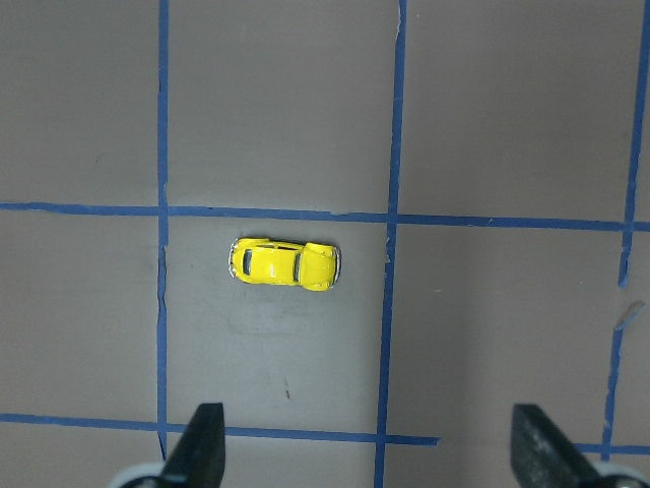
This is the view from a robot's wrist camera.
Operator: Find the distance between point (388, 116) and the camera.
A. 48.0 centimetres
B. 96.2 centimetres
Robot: A
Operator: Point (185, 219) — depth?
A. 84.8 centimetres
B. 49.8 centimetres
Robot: B
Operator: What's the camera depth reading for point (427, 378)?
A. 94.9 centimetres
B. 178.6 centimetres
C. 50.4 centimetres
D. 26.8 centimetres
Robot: C
